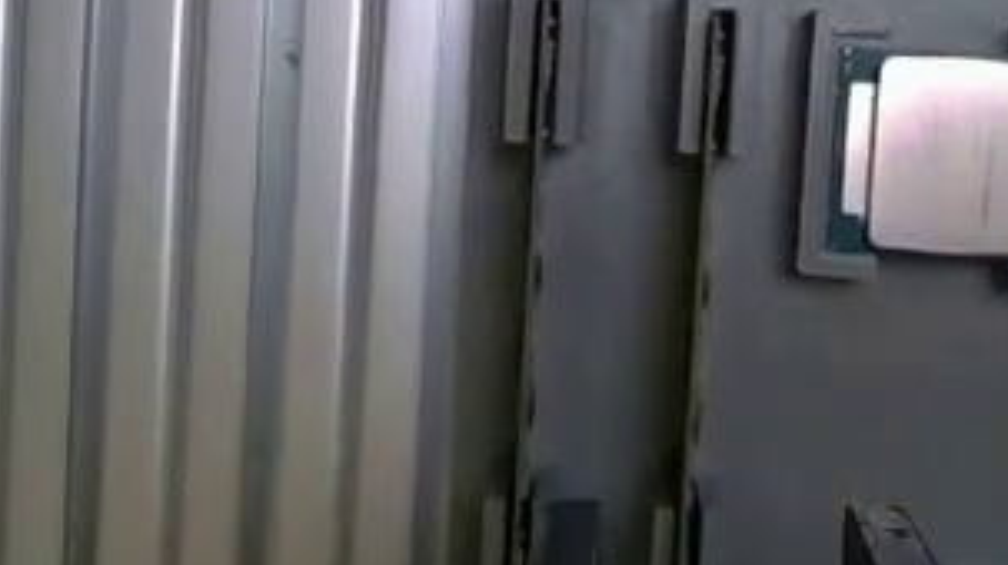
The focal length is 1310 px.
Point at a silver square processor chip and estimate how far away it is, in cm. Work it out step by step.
Pixel: (956, 117)
Opposite edges: (955, 255), (964, 59)
Size in pixels = sqrt((964 - 955)**2 + (255 - 59)**2) = 196 px
True size ~ 4.2 cm
Depth = focal length * true size / size in pixels = 1310 * 4.2 / 196 = 28.1 cm
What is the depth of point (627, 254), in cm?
29.5
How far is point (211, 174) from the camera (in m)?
0.298
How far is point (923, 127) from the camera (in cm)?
28.1
